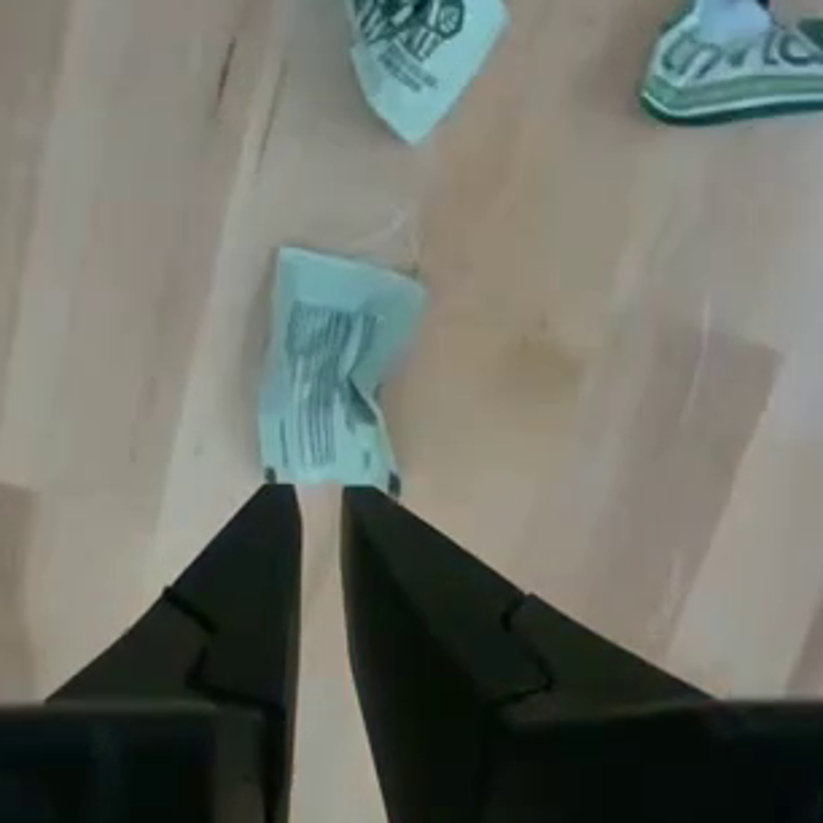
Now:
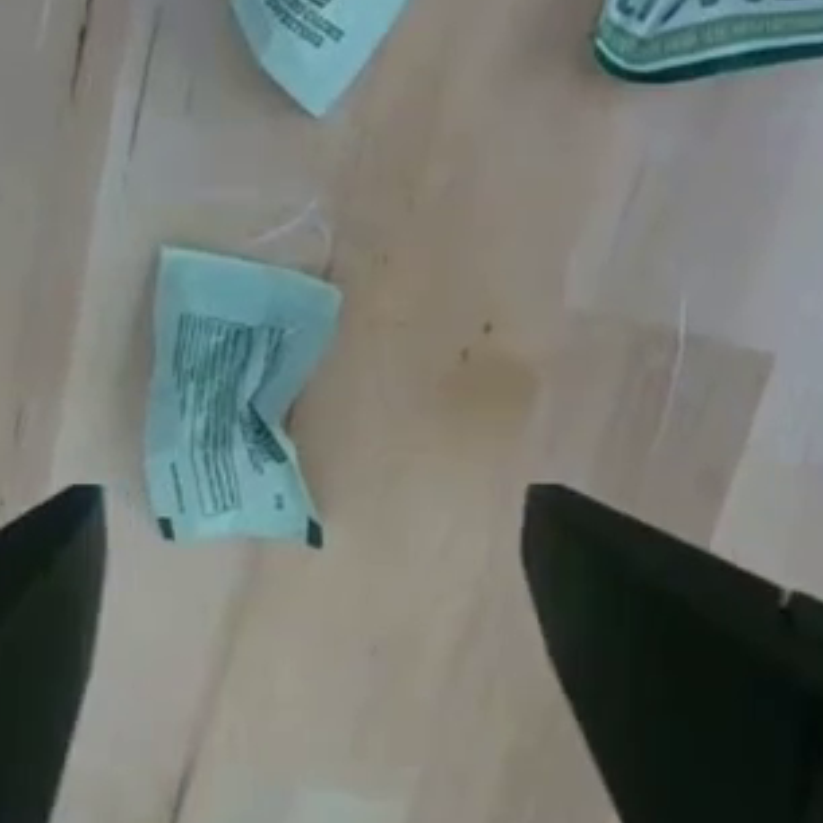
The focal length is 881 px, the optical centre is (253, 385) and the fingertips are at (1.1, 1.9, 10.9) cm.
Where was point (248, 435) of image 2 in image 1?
[345, 401]
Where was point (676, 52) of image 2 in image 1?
[708, 102]
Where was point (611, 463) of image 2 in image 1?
[641, 439]
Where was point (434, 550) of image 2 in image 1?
[493, 501]
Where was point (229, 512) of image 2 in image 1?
[325, 464]
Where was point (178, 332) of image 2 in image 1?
[291, 316]
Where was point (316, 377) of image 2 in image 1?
[402, 356]
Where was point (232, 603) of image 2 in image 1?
[322, 540]
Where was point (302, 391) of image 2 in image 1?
[390, 367]
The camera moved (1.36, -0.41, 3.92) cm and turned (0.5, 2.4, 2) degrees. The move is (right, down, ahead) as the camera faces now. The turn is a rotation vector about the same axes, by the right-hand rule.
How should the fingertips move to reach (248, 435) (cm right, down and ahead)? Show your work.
Same point in image 1: (345, 401)
Lens distortion: small
With the camera's turn undone = (345, 401) rotated by (-0.5, -2.4, -2) degrees = (308, 406)
Shift in x = 308 - 248 = 60 px
Pixels from centre = 308 - 253 = 55 px
Depth = (focal length * move right - pixels from centre * move ahead) / shift = (881 * 1.36 - 55 * 3.92) / 60 = (1198.16 - 215.6) / 60 = 982.56 / 60 = 16.4 cm
Right of the camera = (x - centre x) * depth / focal length = (248 - 253) * 16.4 / 881 = -0.1 cm
Down from the camera = (y - centre y) * depth / focal length = (435 - 385) * 16.4 / 881 = 0.9 cm
From the fingertips = (right, down, depth) - fingertips = (-0.1, 0.9, 16.4) - (1.1, 1.9, 10.9) = (-1.2, -1.0, 5.5) cm
Is that point where the fingertips would close? no
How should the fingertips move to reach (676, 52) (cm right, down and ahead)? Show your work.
Same point in image 1: (708, 102)
Lens distortion: small
With the camera's turn undone = (708, 102) rotated by (-0.5, -2.4, -2) degrees = (651, 101)
Shift in y = 101 - 52 = 49 px
Pixels from centre = 101 - 385 = -284 px
Depth = (focal length * move down - pixels from centre * move ahead) / shift = (881 * (-0.41) - (-284) * 3.92) / 49 = (-361.21 - (-1113.28)) / 49 = 752.07 / 49 = 15.3 cm
Right of the camera = (x - centre x) * depth / focal length = (676 - 253) * 15.3 / 881 = 7.3 cm
Down from the camera = (y - centre y) * depth / focal length = (52 - 385) * 15.3 / 881 = -5.8 cm
From the fingertips = (right, down, depth) - fingertips = (7.3, -5.8, 15.3) - (1.1, 1.9, 10.9) = (6.2, -7.7, 4.4) cm
Is that point where the fingertips would close? no
